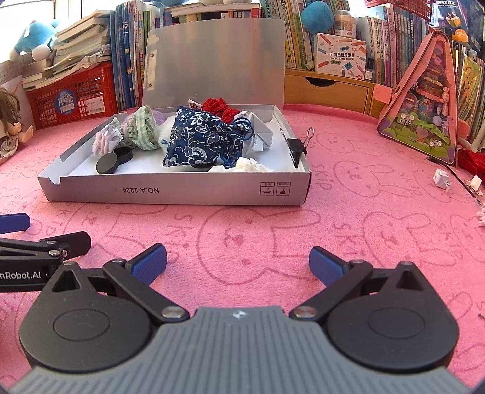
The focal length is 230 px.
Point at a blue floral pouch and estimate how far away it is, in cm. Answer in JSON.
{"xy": [201, 138], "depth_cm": 22.3}
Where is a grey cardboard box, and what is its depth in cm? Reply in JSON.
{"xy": [71, 178], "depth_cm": 18.2}
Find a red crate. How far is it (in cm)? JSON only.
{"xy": [85, 95], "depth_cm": 45.8}
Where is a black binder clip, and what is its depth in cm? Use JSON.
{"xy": [297, 147], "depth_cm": 22.4}
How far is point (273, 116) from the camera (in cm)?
36.7
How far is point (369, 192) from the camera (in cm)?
22.3
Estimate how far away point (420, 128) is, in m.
0.313
